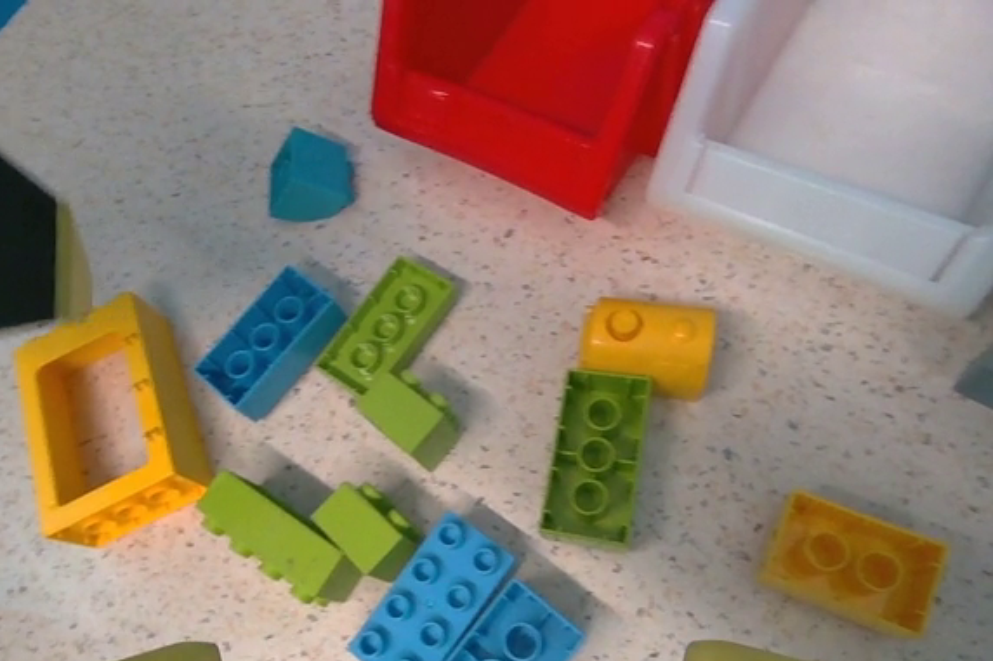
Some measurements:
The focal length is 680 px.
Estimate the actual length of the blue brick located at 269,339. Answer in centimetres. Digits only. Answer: 6.5
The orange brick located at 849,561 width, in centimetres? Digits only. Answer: 3.4
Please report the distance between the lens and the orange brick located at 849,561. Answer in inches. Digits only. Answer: 8.7
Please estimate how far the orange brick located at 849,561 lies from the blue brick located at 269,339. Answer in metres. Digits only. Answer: 0.241
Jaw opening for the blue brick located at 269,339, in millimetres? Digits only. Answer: 38
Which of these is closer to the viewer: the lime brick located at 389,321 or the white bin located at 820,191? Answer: white bin
